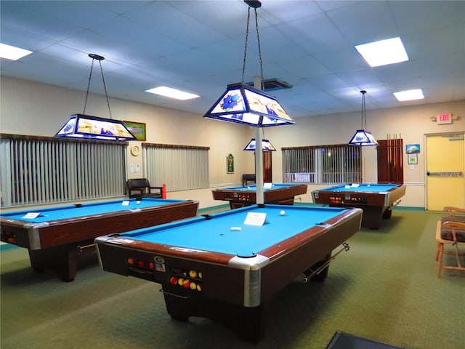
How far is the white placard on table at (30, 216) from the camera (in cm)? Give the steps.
Endpoints: (24, 215), (39, 215)
Actual size ≈ 16.6 cm
Size in the image = 39 - 24 = 15 px
Focal length ≈ 310 px
Distance = focal length × actual size / size in the image = 310 × 16.6 / 15 = 343.1 cm
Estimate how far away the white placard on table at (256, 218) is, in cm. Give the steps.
Endpoints: (245, 218), (265, 219)
Actual size ≈ 18.2 cm
Size in the image = √((265 - 245)² + (219 - 218)²) = 20 px
Distance = focal length × actual size / size in the image = 310 × 18.2 / 20 = 282.1 cm
